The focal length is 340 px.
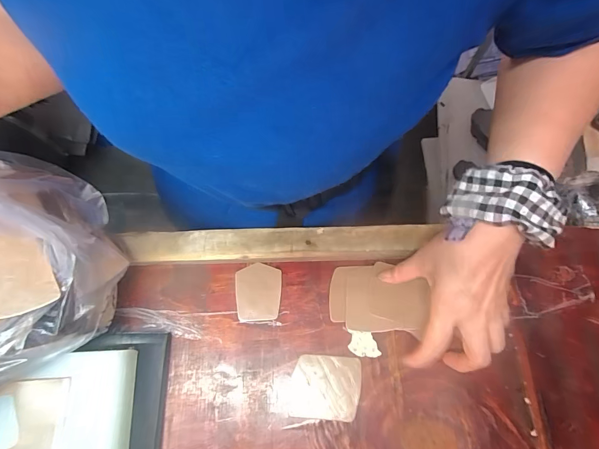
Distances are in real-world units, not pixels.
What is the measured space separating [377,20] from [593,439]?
0.416 meters

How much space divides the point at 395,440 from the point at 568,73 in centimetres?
35.2

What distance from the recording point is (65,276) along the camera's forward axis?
292mm

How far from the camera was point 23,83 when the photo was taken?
0.906ft

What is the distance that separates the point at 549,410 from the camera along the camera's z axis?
0.330 meters

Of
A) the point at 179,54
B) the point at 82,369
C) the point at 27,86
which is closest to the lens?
the point at 179,54

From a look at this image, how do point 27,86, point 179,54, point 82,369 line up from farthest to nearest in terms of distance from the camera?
point 82,369
point 27,86
point 179,54

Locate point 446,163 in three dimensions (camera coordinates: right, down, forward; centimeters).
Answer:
(48.1, -19.9, 112.6)

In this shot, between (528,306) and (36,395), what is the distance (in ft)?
1.564

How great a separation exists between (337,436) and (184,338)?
0.587ft

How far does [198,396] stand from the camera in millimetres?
340

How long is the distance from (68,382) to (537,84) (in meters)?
0.476

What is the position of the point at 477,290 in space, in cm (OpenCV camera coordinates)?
(14.9, 5.5, 28.8)

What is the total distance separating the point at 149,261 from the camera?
1.187 feet

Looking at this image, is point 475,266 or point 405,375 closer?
point 475,266

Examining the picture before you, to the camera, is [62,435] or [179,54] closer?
[179,54]

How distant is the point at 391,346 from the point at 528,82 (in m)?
0.271

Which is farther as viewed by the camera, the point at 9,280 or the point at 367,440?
the point at 367,440

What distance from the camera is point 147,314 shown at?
36.6 cm

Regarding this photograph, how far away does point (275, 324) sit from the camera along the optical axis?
360 mm

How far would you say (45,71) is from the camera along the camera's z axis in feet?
0.949

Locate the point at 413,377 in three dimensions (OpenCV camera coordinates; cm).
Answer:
(11.2, 15.1, 33.9)

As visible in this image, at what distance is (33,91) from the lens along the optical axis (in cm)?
28.3
